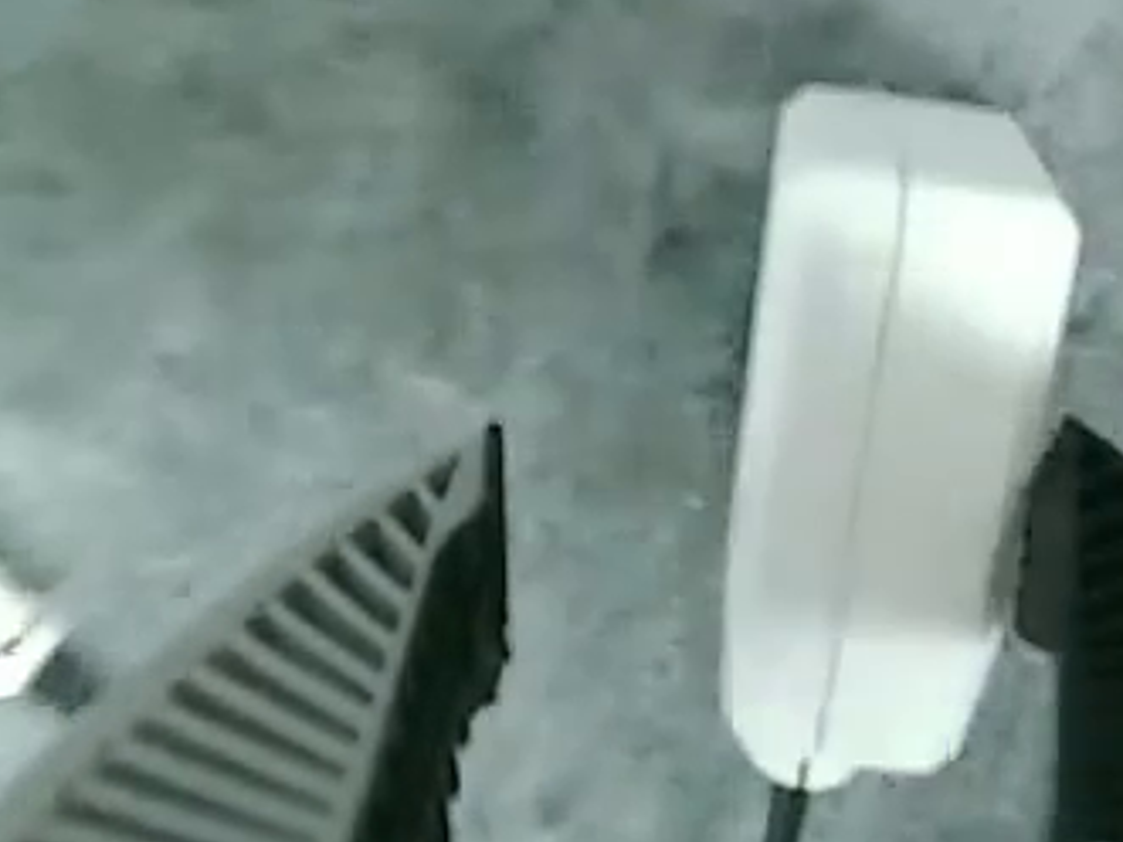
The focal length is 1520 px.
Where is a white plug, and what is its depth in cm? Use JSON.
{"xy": [917, 232], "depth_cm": 11.4}
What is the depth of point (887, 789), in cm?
15.4
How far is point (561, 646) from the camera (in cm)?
15.2
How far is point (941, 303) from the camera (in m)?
0.116
